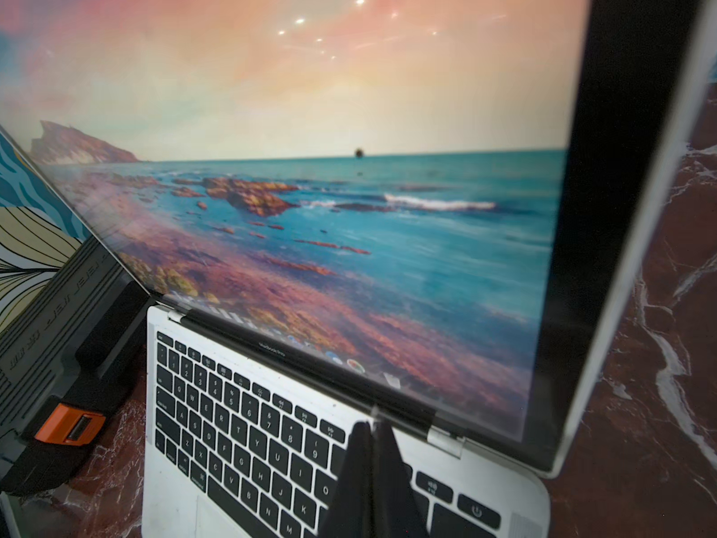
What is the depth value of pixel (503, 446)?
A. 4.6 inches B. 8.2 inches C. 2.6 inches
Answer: A.
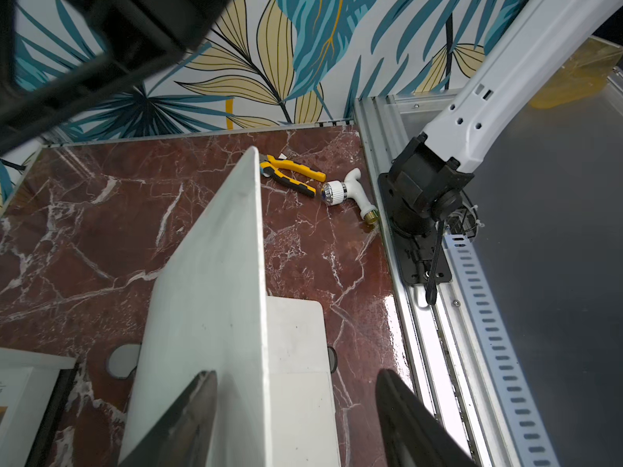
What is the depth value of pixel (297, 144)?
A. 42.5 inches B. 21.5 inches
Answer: B.
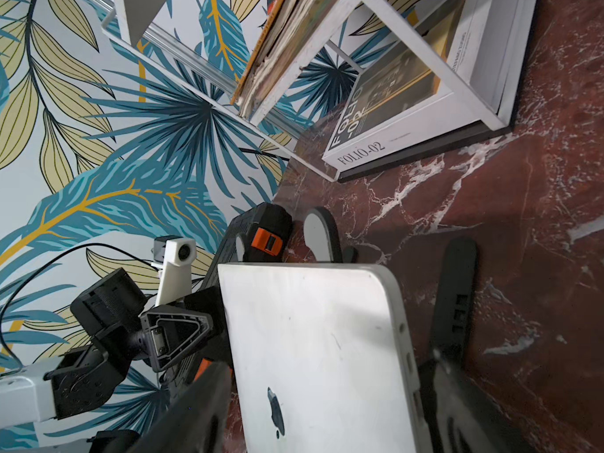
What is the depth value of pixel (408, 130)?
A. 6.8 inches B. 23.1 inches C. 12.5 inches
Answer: C.
